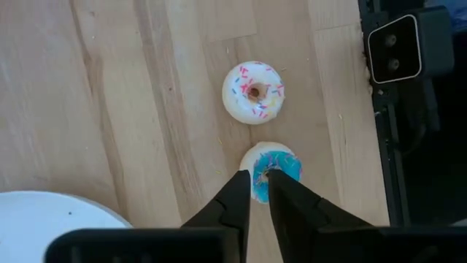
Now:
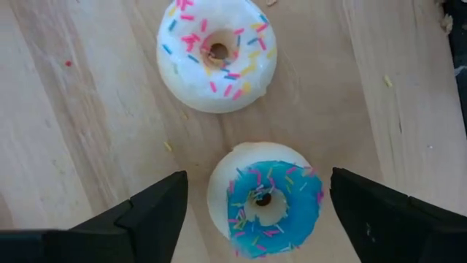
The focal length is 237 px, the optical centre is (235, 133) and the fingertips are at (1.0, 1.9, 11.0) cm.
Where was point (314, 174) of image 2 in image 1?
[298, 159]
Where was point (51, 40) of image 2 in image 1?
[162, 75]
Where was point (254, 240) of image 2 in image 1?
[265, 192]
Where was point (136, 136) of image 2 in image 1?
[202, 134]
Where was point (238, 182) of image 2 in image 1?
[260, 161]
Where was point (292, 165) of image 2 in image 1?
[288, 154]
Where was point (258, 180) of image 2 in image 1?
[270, 160]
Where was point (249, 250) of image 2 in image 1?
[262, 197]
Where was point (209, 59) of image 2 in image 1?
[250, 96]
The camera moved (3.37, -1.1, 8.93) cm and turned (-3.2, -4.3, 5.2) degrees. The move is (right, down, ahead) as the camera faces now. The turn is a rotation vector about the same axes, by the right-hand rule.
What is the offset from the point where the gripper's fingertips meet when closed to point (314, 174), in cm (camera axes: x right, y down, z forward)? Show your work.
Same point in image 1: (298, 159)
Lens distortion: small
Without the rotation = (298, 159) rotated by (3.2, 4.3, -5.2) degrees = (319, 139)
Shift in y = 139 - 174 = -35 px
Pixels from centre = 139 - 133 = 6 px
Depth = (focal length * move down - pixels from centre * move ahead) / shift = (237 * (-1.1) - 6 * 8.93) / (-35) = (-260.7 - 53.58) / (-35) = -314.28 / (-35) = 9.0 cm
Right of the camera = (x - centre x) * depth / focal length = (314 - 235) * 9.0 / 237 = 3.0 cm
Down from the camera = (y - centre y) * depth / focal length = (174 - 133) * 9.0 / 237 = 1.6 cm
Offset = (right, down, depth) - fingertips = (3.0, 1.6, 9.0) - (1.0, 1.9, 11.0) = (2.0, -0.3, -2.0) cm
Between the fingers? maybe
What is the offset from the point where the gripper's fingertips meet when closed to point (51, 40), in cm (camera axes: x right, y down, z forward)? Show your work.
Same point in image 1: (162, 75)
Lens distortion: small
Without the rotation = (162, 75) rotated by (3.2, 4.3, -5.2) degrees = (175, 68)
Shift in x = 175 - 51 = 124 px
Pixels from centre = 175 - 235 = -60 px
Depth = (focal length * move right - pixels from centre * move ahead) / shift = (237 * 3.37 - (-60) * 8.93) / 124 = (798.69 - (-535.8)) / 124 = 1334.49 / 124 = 10.8 cm
Right of the camera = (x - centre x) * depth / focal length = (51 - 235) * 10.8 / 237 = -8.4 cm
Down from the camera = (y - centre y) * depth / focal length = (40 - 133) * 10.8 / 237 = -4.2 cm
Offset = (right, down, depth) - fingertips = (-8.4, -4.2, 10.8) - (1.0, 1.9, 11.0) = (-9.4, -6.1, -0.2) cm
Between the fingers? no
